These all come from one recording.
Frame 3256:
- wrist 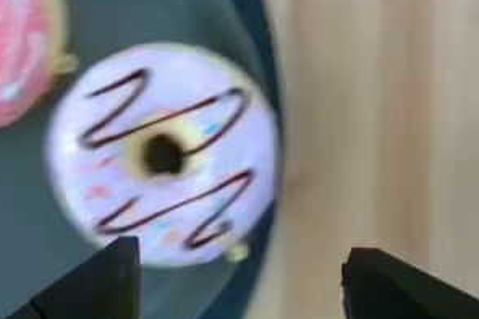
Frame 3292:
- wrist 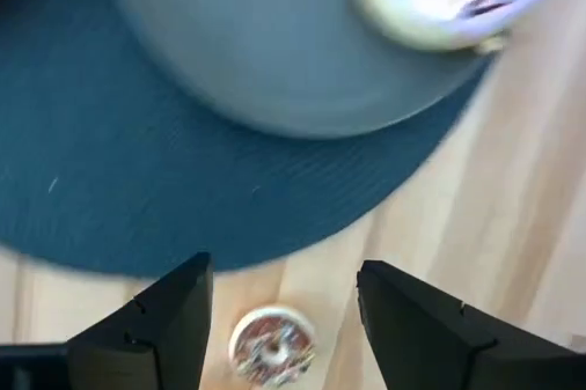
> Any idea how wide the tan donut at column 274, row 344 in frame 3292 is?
47 mm
